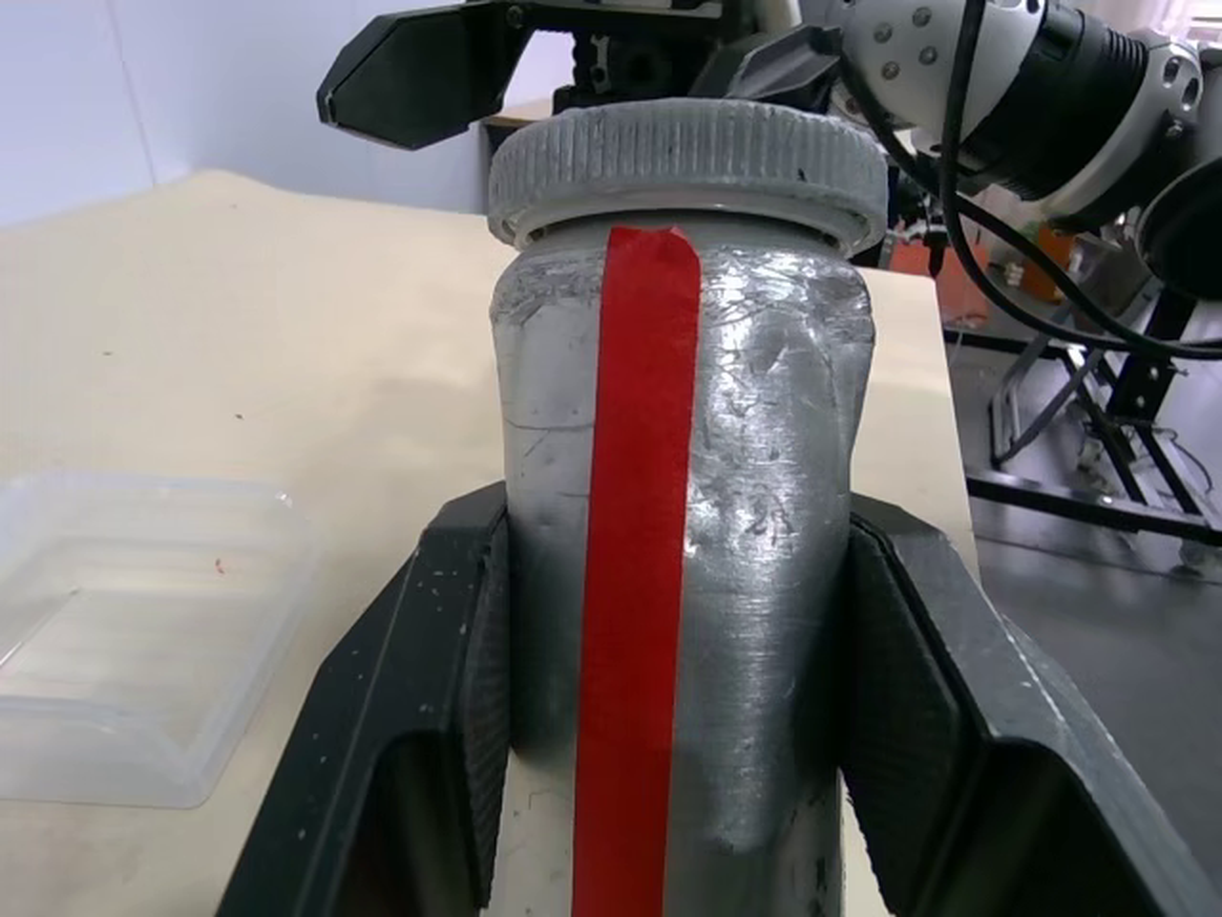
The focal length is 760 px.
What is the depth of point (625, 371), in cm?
7.1
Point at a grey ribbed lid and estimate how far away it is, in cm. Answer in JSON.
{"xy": [688, 169], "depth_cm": 7.3}
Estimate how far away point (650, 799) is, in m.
0.070
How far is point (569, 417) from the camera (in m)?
0.076
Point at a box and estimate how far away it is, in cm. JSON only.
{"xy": [134, 640], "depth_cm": 24.8}
